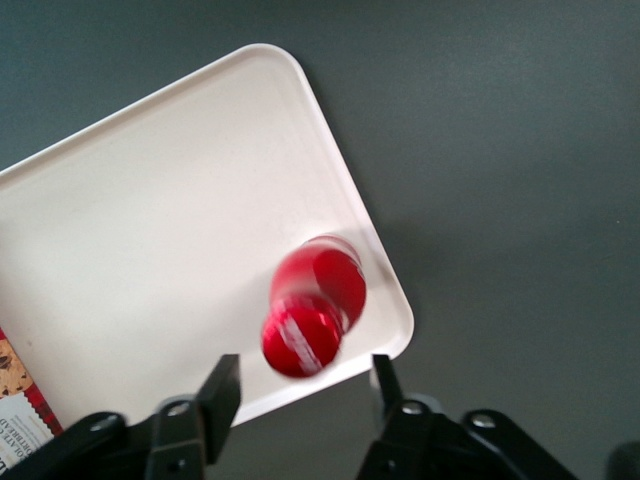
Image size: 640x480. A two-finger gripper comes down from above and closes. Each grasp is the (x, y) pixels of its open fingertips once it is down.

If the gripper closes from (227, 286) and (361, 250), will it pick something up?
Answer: No

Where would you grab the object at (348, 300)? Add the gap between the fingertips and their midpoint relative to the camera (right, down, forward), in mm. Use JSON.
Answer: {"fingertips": [[246, 301], [369, 310]], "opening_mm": 57, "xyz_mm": [-8, 31, 181]}

